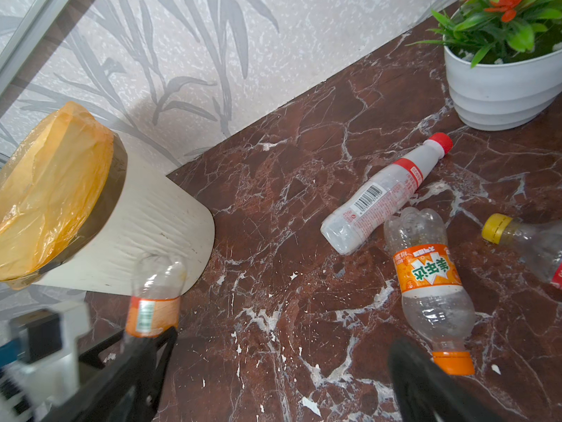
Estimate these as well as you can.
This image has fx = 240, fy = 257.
Question: 600 millimetres: is point column 305, row 344 farther than that from the camera?
Answer: no

Question: Point column 439, row 281 or point column 349, row 116, which one's closer? Use a full sentence.
Answer: In this photo, of point column 349, row 116 and point column 439, row 281, the one closer to the camera is point column 439, row 281.

Question: Which sits further from the lens, point column 454, row 158 or point column 98, row 40? Use a full sentence.
Answer: Of the two, point column 98, row 40 and point column 454, row 158, the farther is point column 98, row 40.

Question: How far is point column 311, row 147 from where the picture was taken? In millimeters, please. Tell me briefly.
Answer: The depth of point column 311, row 147 is 483 millimetres.

Question: distance point column 98, row 40 and point column 349, row 116
In millimeters, please. Use a full sentence.
Answer: Point column 349, row 116 lies at a distance from point column 98, row 40 of about 523 millimetres.

Question: How far off is point column 181, row 231 from whoever took this picture? In millimeters, please. Use a full sentence.
Answer: The distance between the lens and point column 181, row 231 is 431 millimetres.

